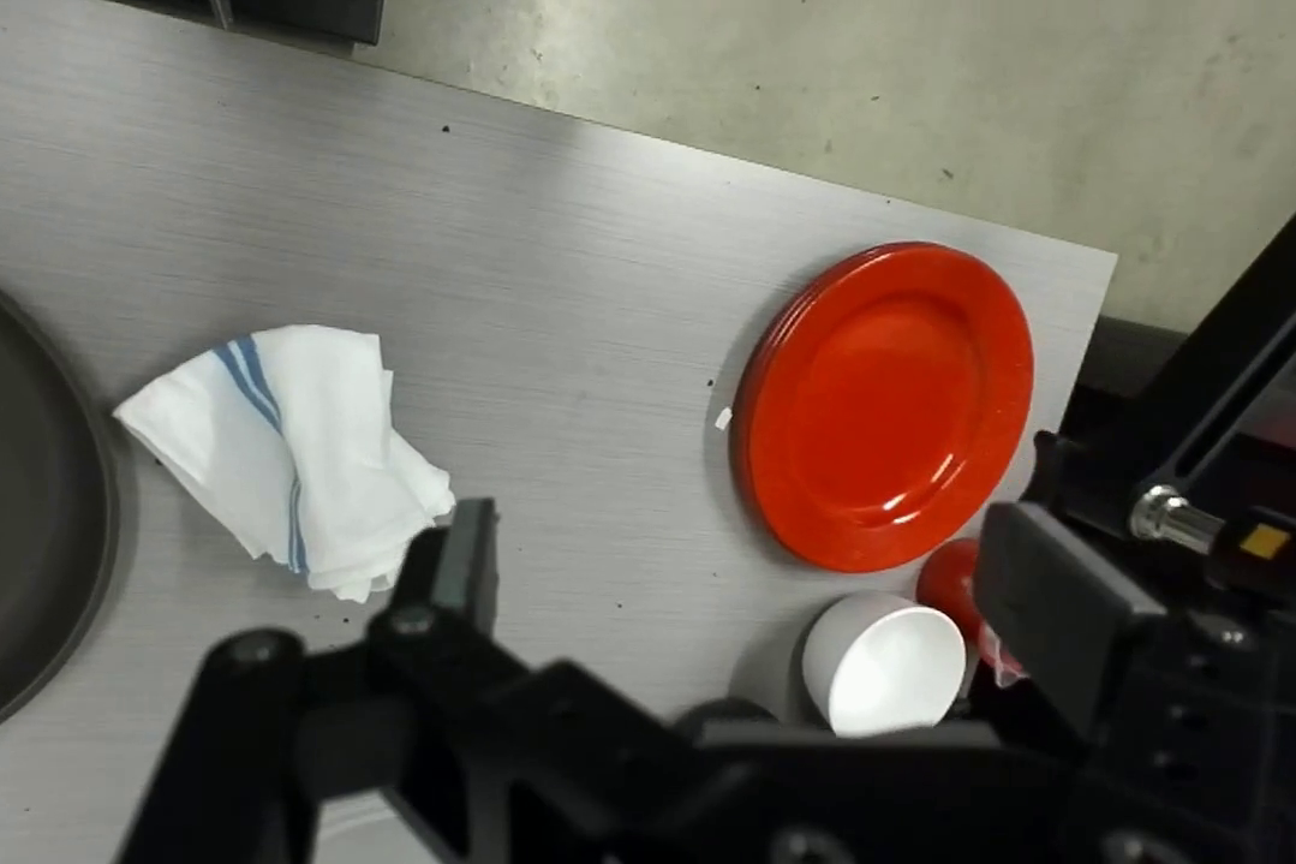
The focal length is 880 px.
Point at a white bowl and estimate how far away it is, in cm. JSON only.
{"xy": [884, 651], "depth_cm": 63.0}
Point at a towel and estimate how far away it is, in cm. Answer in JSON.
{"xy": [260, 421], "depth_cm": 43.1}
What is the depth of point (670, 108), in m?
1.335
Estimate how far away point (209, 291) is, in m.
0.449
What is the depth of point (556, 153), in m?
0.492
